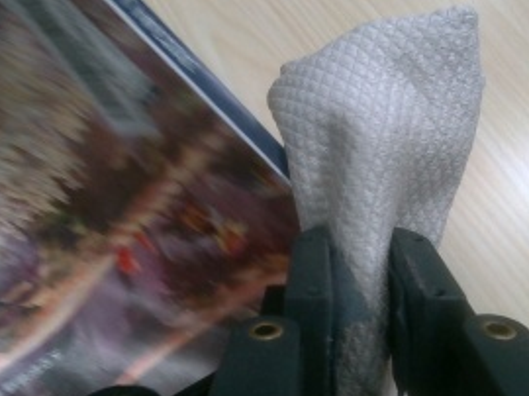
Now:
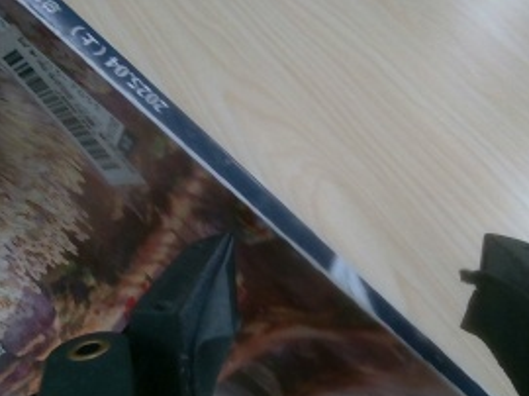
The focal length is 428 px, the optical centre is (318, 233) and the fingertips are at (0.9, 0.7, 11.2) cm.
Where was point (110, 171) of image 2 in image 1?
[120, 122]
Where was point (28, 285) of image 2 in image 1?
[11, 232]
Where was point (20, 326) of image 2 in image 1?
[4, 273]
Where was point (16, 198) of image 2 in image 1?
[0, 143]
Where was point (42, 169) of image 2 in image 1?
[35, 114]
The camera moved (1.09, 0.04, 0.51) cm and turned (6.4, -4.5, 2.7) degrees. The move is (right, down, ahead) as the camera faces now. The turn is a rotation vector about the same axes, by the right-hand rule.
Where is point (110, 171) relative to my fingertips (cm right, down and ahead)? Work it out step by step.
Same point in image 1: (120, 122)
Lens distortion: small
Corrected for the turn = (120, 122) rotated by (-6.4, 4.5, -2.7) degrees = (159, 183)
Disparity in x = 159 - 110 = 49 px
Pixels from centre = 159 - 318 = -159 px
Depth = (focal length × move right - pixels from centre × move ahead) / disparity = (428 × 1.09 - (-159) × 0.51) / 49 = (466.52 - (-81.09)) / 49 = 547.61 / 49 = 11.2 cm
Right of the camera = (x - centre x) × depth / focal length = (110 - 318) × 11.2 / 428 = -5.4 cm
Down from the camera = (y - centre y) × depth / focal length = (171 - 233) × 11.2 / 428 = -1.6 cm
Offset = (right, down, depth) - fingertips = (-5.4, -1.6, 11.2) - (0.9, 0.7, 11.2) = (-6.3, -2.3, 0.0) cm
Would the fingertips close on that exact spot? no
